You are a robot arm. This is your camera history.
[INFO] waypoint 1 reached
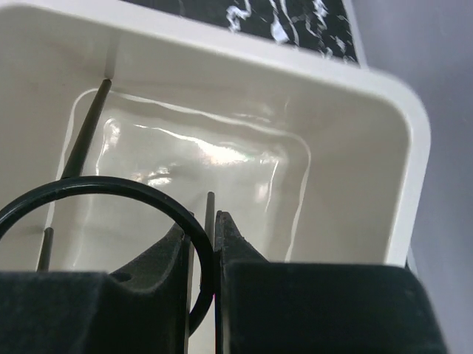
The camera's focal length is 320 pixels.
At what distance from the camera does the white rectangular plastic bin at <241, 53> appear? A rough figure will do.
15 centimeters or so.
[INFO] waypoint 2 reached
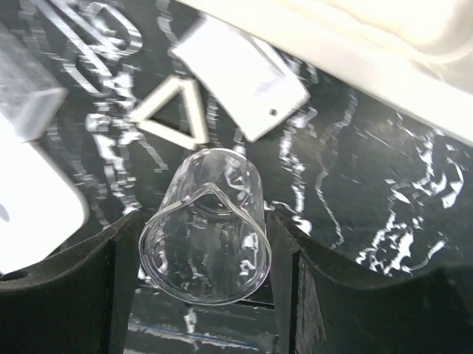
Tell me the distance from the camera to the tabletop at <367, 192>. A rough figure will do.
I'd say 27 centimeters.
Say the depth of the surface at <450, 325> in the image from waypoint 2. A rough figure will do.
About 3 centimeters from the camera.
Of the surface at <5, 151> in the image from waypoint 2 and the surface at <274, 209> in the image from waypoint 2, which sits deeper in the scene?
Looks like the surface at <5, 151> in the image from waypoint 2.
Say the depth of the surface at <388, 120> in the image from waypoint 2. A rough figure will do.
24 centimeters, roughly.
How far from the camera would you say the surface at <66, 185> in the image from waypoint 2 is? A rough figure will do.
35 centimeters.
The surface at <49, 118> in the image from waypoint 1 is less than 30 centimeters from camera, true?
yep
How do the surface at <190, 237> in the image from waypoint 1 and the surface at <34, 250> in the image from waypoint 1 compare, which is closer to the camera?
The surface at <190, 237> in the image from waypoint 1, I think.
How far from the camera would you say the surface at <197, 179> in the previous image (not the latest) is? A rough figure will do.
It's roughly 27 centimeters from the lens.
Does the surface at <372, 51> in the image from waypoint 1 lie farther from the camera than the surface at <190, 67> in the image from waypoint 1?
yep
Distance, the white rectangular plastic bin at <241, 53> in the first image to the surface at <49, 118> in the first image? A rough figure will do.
Somewhere around 14 centimeters.
